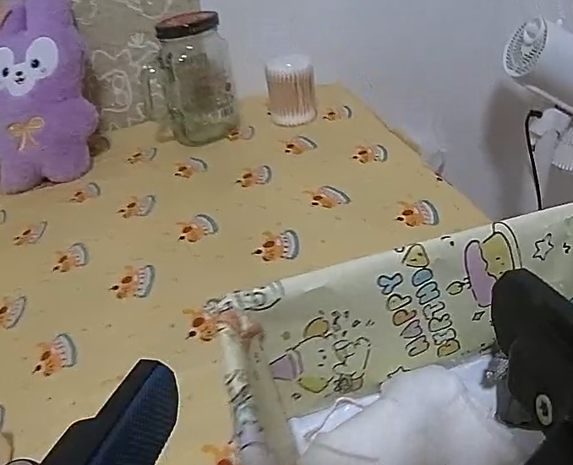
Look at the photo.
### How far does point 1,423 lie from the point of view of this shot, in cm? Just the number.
29.4

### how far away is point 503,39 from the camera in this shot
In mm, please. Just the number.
741

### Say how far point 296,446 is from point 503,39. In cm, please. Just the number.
73.4

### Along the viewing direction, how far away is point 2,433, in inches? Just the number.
11.3

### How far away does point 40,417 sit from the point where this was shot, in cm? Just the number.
29.8

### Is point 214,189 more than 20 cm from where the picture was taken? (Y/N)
Y.

